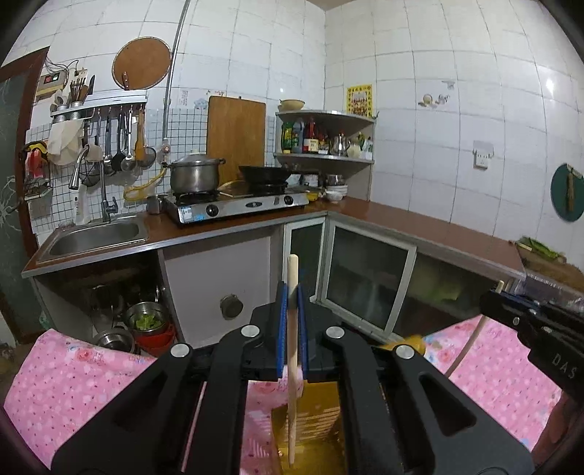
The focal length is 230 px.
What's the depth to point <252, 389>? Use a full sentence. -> From the viewpoint of this photo, point <252, 389> is 0.248 m away.
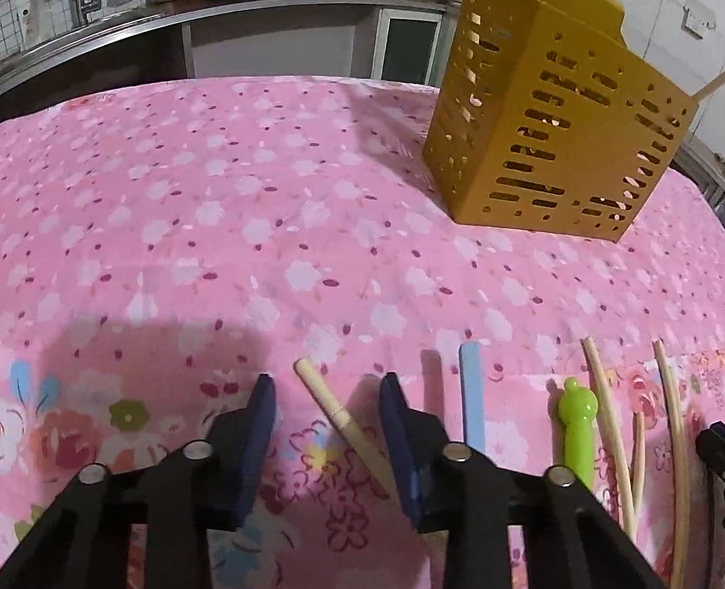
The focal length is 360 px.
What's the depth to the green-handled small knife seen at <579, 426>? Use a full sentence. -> From the viewpoint of this photo, the green-handled small knife seen at <579, 426> is 0.121 m away.
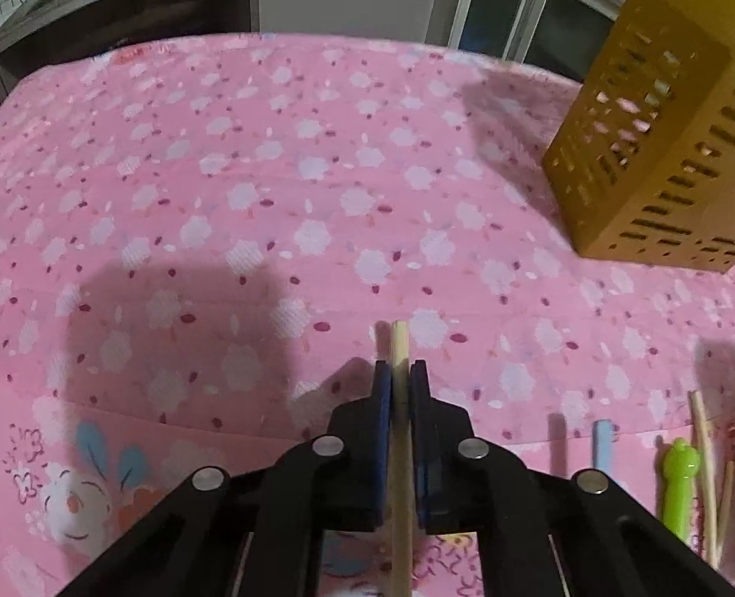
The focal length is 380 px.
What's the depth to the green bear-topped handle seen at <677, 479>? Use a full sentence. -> From the viewpoint of this photo, the green bear-topped handle seen at <677, 479> is 0.112 m away.
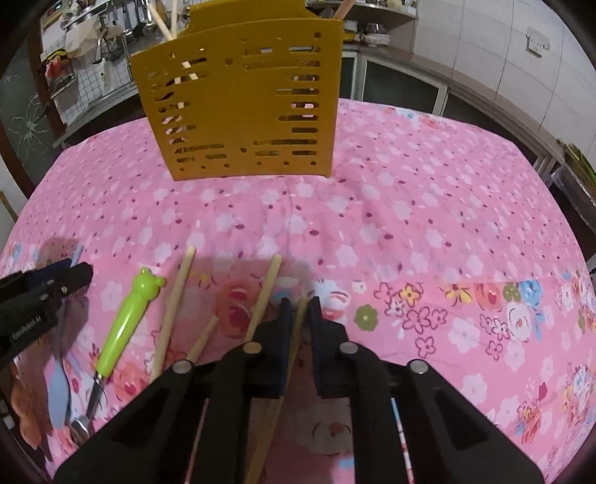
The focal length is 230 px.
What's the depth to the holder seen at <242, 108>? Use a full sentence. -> From the viewpoint of this photo, the holder seen at <242, 108> is 0.139 m away.
